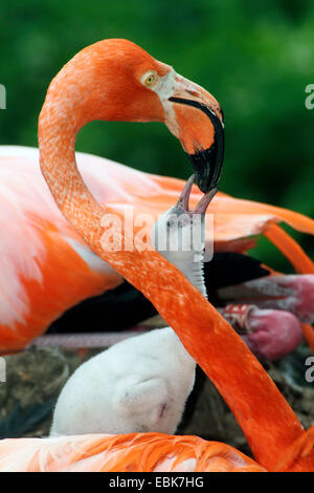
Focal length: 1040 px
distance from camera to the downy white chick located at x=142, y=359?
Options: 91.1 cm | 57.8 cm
91.1 cm
